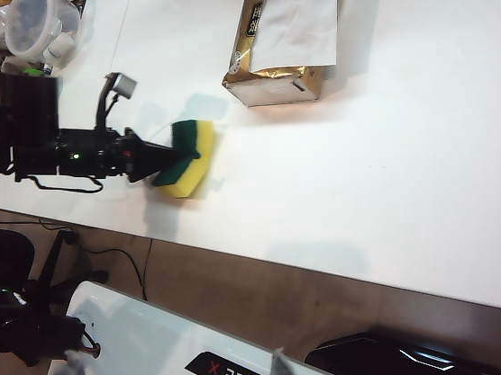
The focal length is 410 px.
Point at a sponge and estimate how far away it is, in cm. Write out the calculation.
Position in the image: (177, 181)
Edges: (172, 196), (199, 121)
Size in the image = √((199 - 172)² + (196 - 121)²) = 80 px
Physical size ≈ 10.3 cm
Distance from the camera = focal length × physical size / size in the image = 410 × 10.3 / 80 = 52.8 cm
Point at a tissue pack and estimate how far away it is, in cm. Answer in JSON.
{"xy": [279, 84], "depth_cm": 41.9}
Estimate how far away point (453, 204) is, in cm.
32.4
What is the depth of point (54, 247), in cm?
218.6
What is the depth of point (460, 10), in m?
0.359
